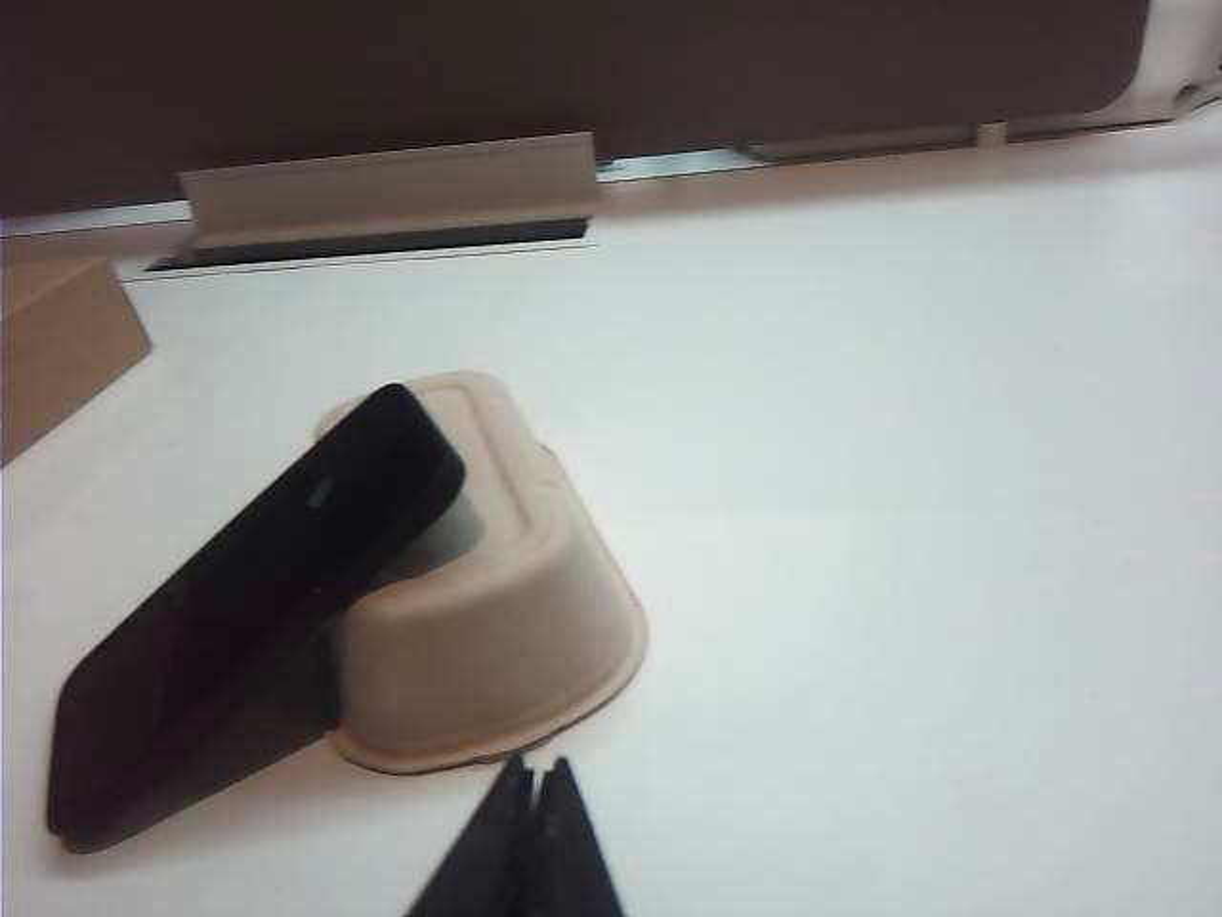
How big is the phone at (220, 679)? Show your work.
True size ≈ 16.2 cm
Edges: (55, 832), (459, 458)
Size in pixels = √((459 - 55)² + (832 - 458)²) = 551 px
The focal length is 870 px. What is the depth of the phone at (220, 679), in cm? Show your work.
Distance = focal length × true size / size in pixels = 870 × 16.2 / 551 = 25.6 cm
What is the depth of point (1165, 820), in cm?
22.7
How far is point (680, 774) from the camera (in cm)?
25.8
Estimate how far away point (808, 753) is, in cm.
25.8
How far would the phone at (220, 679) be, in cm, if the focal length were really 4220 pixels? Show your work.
Distance = focal length × true size / size in pixels = 4220 × 16.2 / 551 = 124.1 cm
